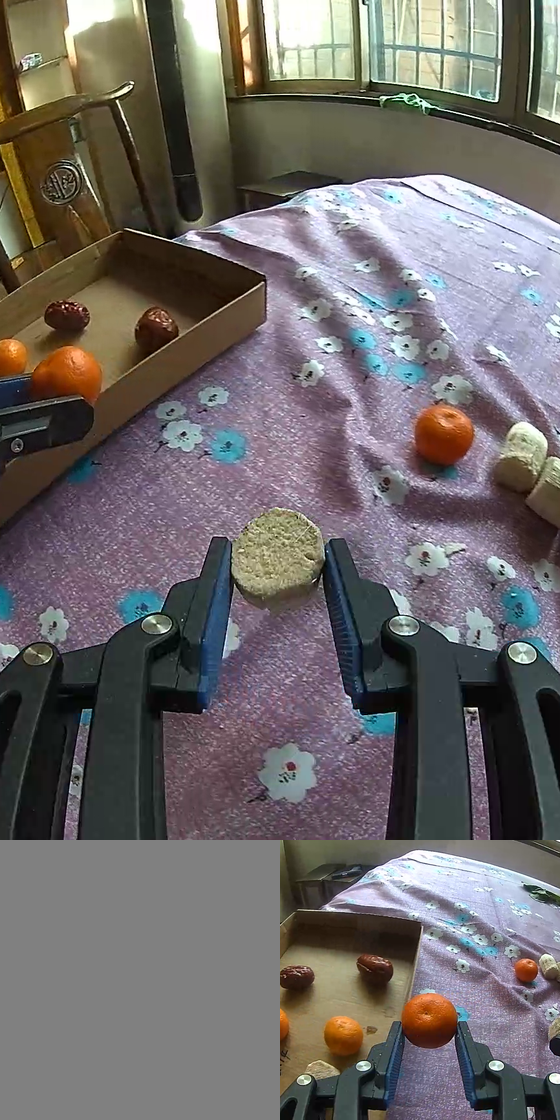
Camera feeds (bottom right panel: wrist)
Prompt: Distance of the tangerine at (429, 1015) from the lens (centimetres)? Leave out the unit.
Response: 11.1

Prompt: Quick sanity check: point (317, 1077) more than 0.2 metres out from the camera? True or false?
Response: False

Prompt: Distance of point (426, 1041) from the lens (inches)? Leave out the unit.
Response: 4.3

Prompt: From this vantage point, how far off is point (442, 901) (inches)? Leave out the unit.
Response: 14.5

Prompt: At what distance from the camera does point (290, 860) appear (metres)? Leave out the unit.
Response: 1.356

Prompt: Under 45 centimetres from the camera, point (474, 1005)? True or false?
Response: True

